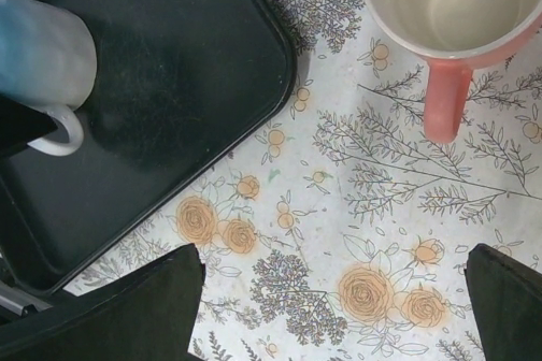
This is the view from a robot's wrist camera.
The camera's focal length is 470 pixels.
> From the camera's view, to which side is the gripper displaced from the blue mug, right or left?
right
> Of left or right, which half of the picture lacks the blue mug?
right
> Suppose you trimmed away the left half of the picture. Would most of the black tray at <166, 73> remain?
no
